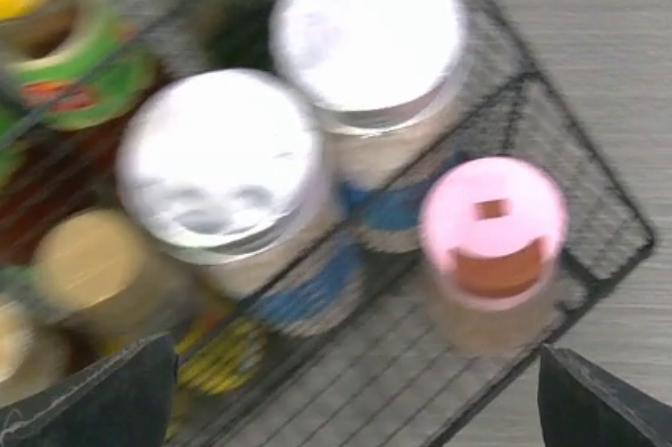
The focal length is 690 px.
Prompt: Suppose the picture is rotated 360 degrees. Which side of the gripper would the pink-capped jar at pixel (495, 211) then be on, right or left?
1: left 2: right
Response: 2

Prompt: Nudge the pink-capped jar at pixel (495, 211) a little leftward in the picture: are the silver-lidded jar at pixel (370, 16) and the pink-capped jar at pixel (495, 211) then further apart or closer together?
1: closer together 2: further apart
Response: 1

